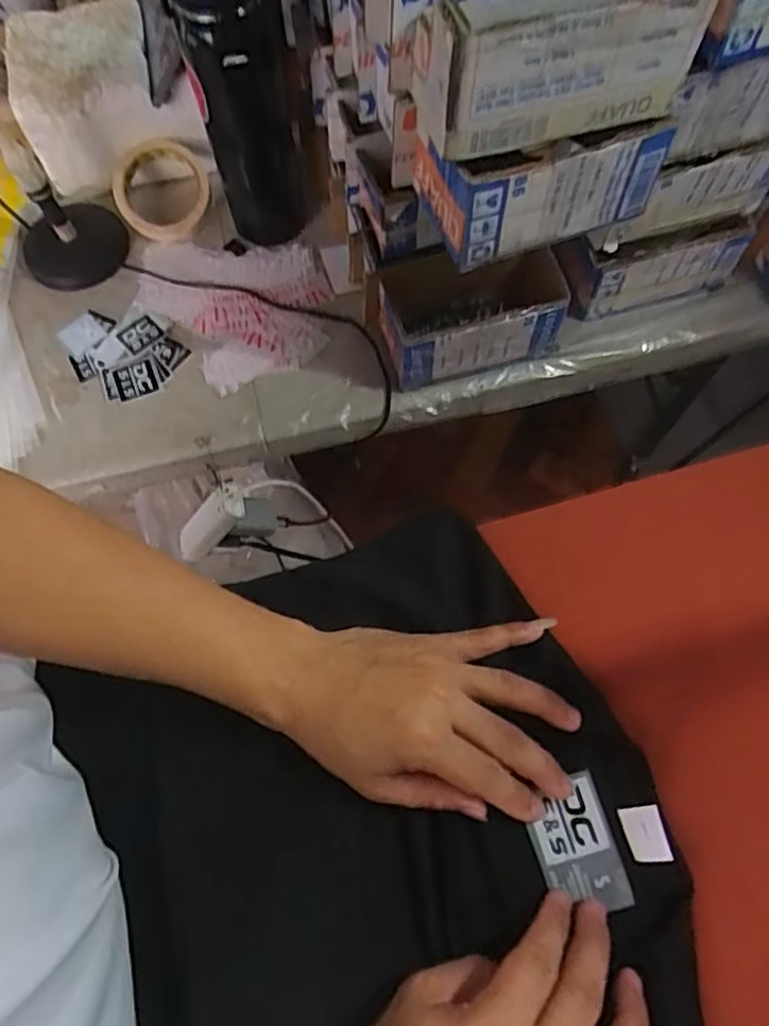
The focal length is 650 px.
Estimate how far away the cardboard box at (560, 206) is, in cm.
44.3
